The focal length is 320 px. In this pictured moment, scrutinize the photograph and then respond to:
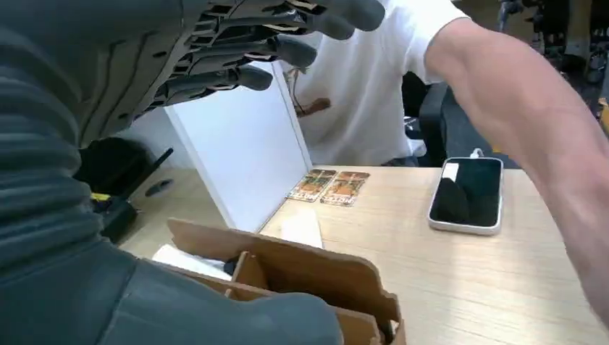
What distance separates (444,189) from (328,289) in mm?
265

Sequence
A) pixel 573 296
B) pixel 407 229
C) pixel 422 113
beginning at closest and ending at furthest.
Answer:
pixel 573 296
pixel 407 229
pixel 422 113

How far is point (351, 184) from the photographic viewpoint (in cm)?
49.2

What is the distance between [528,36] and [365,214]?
2.637m

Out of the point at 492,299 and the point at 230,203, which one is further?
the point at 230,203

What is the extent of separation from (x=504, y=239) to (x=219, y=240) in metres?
0.291

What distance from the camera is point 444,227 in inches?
14.12

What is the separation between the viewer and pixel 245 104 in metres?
0.427

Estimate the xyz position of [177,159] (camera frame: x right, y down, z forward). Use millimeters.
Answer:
(-302, -32, 748)

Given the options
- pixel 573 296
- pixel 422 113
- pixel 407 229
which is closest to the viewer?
pixel 573 296

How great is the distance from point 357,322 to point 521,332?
175mm

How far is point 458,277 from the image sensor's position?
30.8 cm

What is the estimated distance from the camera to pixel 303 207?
47.5 centimetres

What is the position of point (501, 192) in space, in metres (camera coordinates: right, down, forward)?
(0.236, 0.024, 0.375)

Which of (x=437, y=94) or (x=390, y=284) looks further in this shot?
(x=437, y=94)

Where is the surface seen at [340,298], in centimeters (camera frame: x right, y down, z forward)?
(2.3, 8.1, 20.3)

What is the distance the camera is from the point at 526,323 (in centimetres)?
25.5

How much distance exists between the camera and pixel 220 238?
0.241 m

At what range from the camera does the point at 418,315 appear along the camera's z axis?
11.29 inches

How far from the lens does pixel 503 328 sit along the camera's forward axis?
0.257 metres

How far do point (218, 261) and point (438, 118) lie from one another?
71.1cm

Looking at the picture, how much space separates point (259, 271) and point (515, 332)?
8.37 inches
